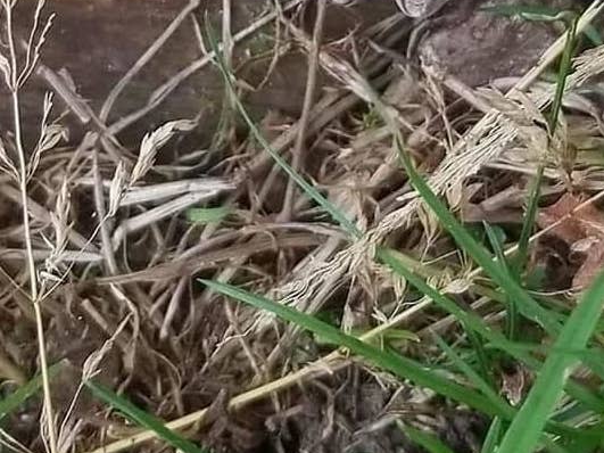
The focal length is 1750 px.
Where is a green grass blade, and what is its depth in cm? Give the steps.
Position in the image: (361, 349)
Opposite edges: (199, 279), (499, 411)
Apparent size = √((499 − 199)² + (411 − 279)²) = 328 px
Real size ≈ 10.5 cm
Distance from the camera = focal length × real size ÷ apparent size = 1750 × 10.5 ÷ 328 = 56.0 cm
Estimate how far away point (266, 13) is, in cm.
71.6
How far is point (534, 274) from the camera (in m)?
0.639
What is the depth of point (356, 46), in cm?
71.1
